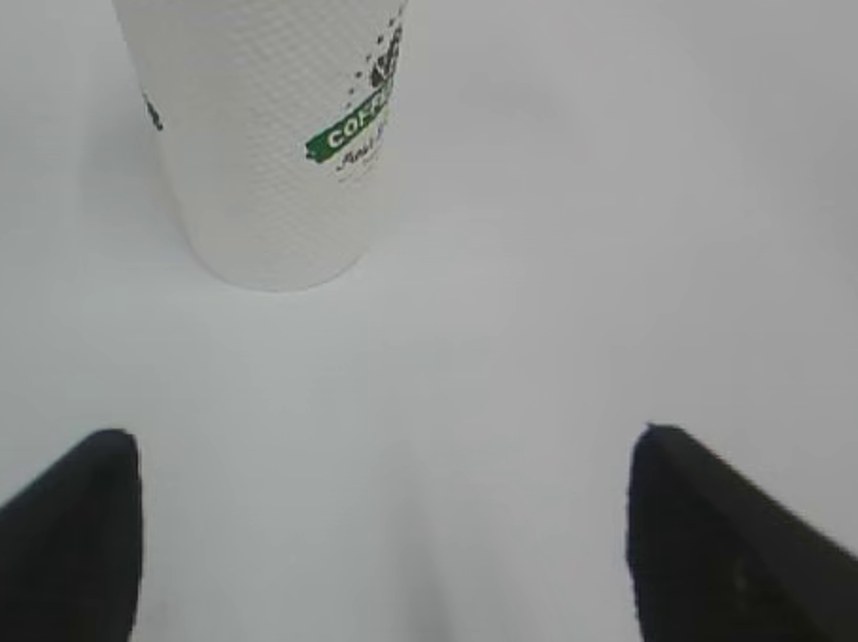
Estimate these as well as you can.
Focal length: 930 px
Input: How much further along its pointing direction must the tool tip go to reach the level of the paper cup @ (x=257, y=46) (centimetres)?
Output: Looks like 10.8 cm.
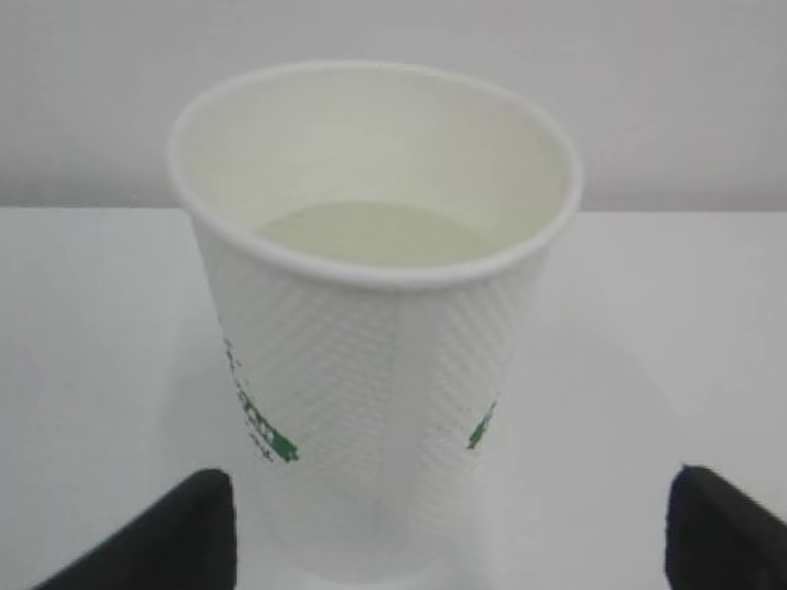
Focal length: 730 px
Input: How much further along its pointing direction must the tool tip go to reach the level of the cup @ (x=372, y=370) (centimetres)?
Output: Looks like 1.0 cm.
